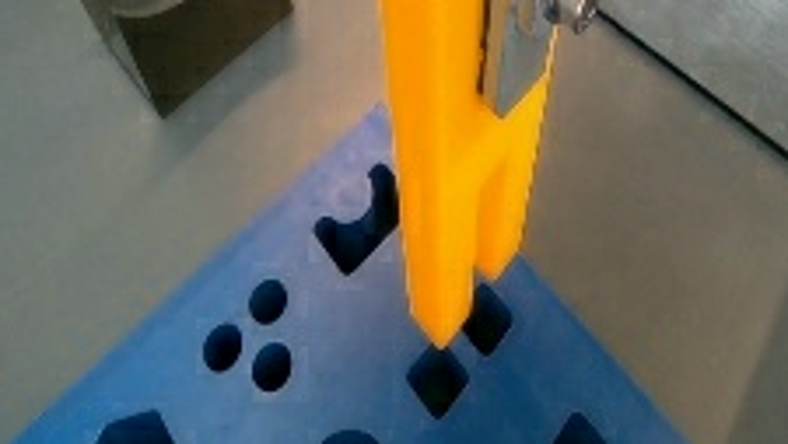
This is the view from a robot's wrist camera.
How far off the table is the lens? Around 307 mm.
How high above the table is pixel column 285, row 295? Around 42 mm.
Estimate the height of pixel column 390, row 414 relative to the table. Around 50 mm.
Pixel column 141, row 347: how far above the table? Around 51 mm.
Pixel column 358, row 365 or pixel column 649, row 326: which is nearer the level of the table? Pixel column 649, row 326.
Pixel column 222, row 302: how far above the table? Around 50 mm.
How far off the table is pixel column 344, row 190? Around 50 mm.
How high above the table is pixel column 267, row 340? Around 51 mm.
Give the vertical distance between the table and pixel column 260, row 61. Around 0 mm.
